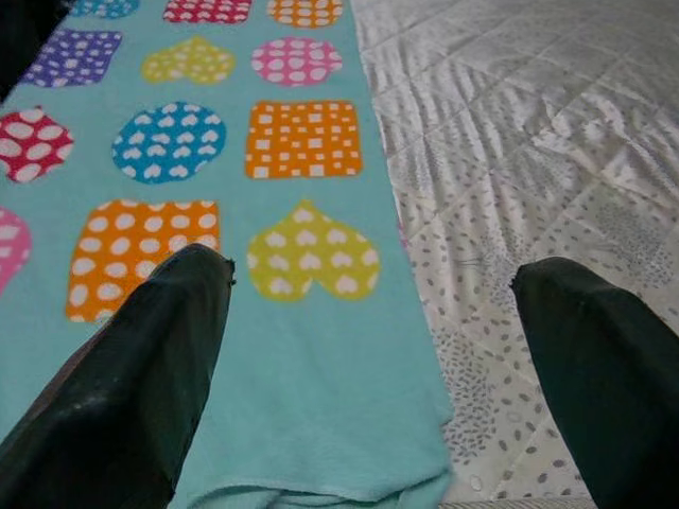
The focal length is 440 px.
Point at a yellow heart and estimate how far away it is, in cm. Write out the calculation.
Pixel: (196, 60)
Edges: (147, 58), (235, 62)
Apparent size = √((235 - 147)² + (62 - 58)²) = 88 px
True size ≈ 12.4 cm
Distance = focal length · true size / apparent size = 440 · 12.4 / 88 = 62.0 cm
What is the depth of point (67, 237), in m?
0.42
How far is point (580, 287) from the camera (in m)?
0.08
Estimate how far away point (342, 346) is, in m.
0.37
